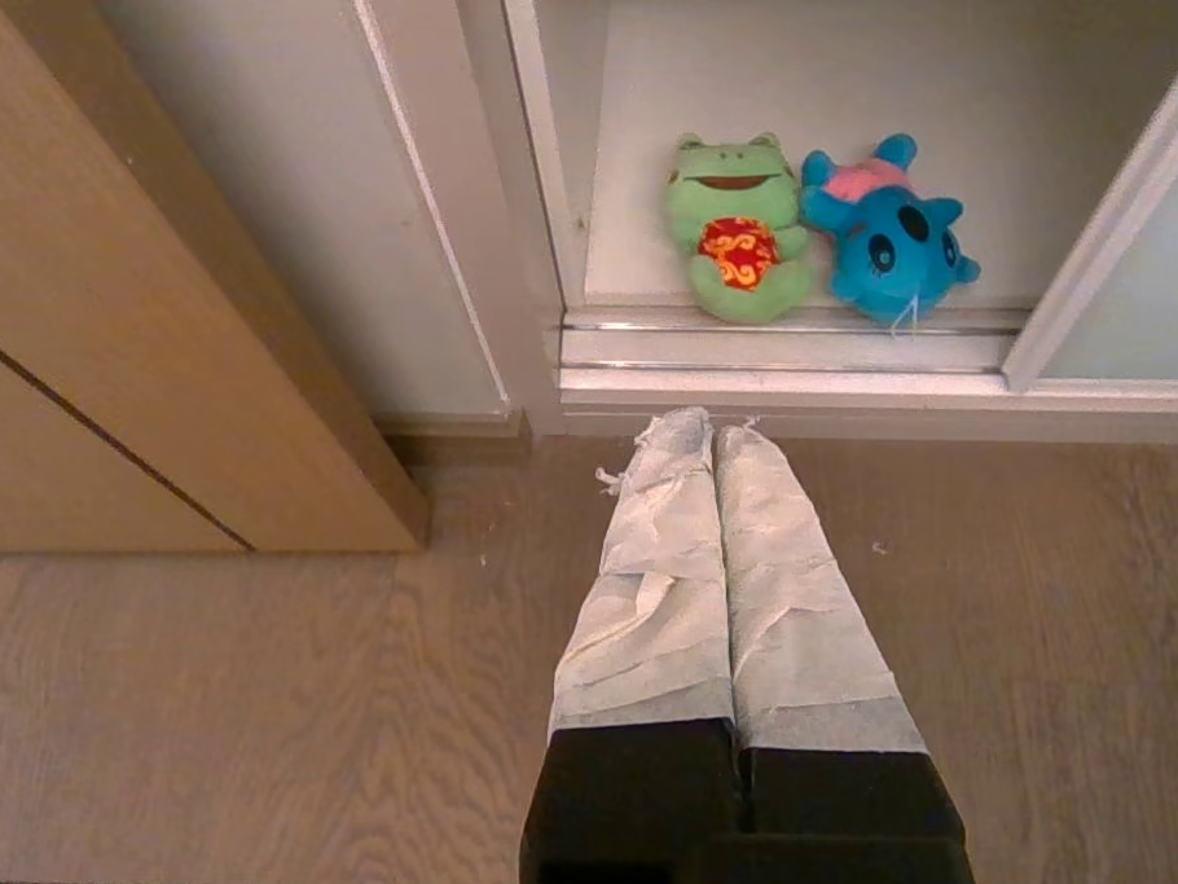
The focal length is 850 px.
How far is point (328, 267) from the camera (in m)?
0.573
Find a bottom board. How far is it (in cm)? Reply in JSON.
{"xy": [833, 92], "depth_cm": 88.9}
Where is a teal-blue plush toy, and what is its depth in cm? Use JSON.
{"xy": [889, 241], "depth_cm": 69.1}
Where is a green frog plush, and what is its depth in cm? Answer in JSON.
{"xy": [738, 231], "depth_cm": 72.8}
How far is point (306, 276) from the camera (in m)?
0.580
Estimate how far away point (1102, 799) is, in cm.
65.9
